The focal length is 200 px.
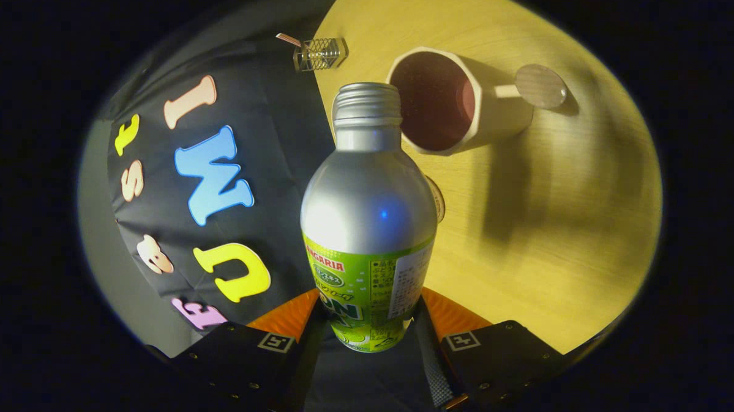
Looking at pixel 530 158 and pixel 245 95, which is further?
pixel 245 95

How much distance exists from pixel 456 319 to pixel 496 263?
0.20 m

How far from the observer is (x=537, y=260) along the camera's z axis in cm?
16.8

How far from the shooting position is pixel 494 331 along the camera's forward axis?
5.8 centimetres

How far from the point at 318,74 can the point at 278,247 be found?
2.276 ft

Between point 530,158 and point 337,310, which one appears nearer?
point 337,310

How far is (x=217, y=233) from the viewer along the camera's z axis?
59.2 centimetres

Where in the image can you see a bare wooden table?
(554,227)

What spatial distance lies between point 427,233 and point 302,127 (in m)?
0.68

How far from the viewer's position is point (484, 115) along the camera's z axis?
99mm

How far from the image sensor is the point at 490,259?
0.783 feet

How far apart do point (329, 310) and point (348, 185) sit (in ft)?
0.29

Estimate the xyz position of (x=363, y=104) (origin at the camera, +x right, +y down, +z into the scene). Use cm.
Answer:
(-0.2, -4.6, 6.9)

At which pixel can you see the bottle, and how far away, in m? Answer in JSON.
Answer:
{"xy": [368, 227], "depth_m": 0.070}

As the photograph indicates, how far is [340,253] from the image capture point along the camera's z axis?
7.4 cm

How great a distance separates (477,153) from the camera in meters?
0.20

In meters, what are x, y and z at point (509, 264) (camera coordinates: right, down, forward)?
(0.192, 0.090, 0.211)

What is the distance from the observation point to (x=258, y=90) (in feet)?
1.72

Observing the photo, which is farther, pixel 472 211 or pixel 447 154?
pixel 472 211
